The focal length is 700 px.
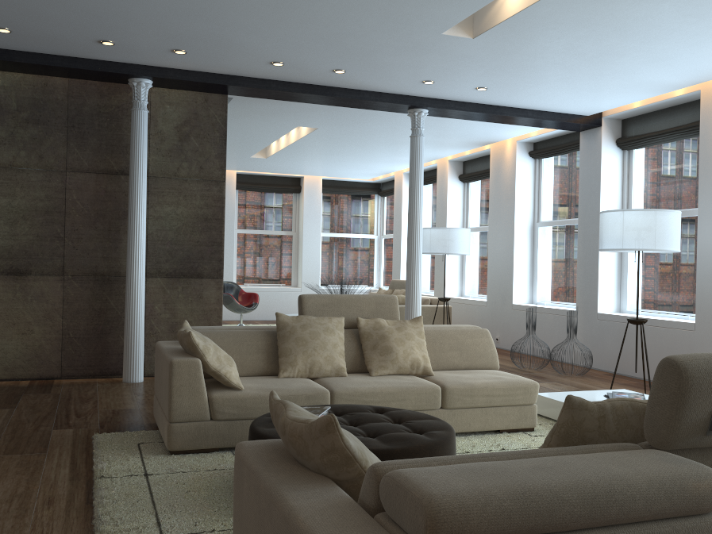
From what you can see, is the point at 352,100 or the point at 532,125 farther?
the point at 532,125

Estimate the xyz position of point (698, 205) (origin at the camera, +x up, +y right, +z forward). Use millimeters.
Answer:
(608, 3407, 7060)

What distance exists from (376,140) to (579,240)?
10.7 ft

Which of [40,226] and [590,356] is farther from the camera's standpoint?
[590,356]

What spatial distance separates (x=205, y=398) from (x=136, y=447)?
0.55 metres

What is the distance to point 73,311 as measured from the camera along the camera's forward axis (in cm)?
675

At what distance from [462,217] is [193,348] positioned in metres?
8.50

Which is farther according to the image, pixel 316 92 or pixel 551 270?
pixel 551 270

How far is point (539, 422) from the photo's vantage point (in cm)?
532

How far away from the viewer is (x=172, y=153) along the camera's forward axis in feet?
23.2

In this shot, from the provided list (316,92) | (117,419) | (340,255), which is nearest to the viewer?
(117,419)

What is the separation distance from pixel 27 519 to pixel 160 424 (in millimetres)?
1373

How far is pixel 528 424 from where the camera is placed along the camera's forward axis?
16.3 feet

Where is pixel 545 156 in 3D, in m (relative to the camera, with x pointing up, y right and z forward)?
(1.54, 2.65, 9.87)

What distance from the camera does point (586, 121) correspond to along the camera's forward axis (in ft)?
27.3

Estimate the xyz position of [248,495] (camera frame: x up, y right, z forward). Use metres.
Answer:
(-0.66, -0.31, 2.03)

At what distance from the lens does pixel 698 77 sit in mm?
6611

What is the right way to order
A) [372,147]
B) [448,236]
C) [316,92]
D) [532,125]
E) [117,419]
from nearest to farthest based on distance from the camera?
[117,419]
[316,92]
[532,125]
[448,236]
[372,147]

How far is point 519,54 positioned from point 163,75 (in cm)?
327

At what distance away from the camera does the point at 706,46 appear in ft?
18.7

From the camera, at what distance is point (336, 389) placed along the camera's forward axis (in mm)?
4497

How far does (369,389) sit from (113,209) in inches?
144

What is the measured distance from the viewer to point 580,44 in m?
5.71
